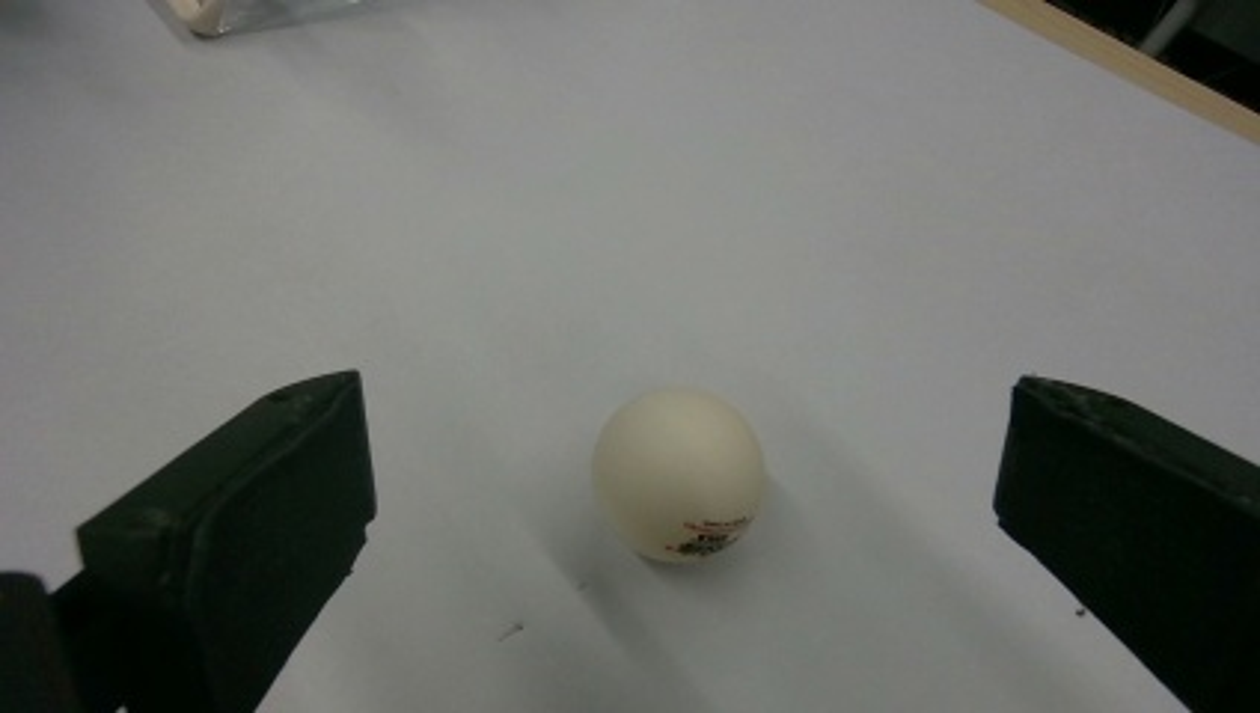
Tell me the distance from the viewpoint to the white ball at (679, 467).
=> 135 millimetres.
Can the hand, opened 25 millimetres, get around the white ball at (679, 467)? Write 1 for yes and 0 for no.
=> 0
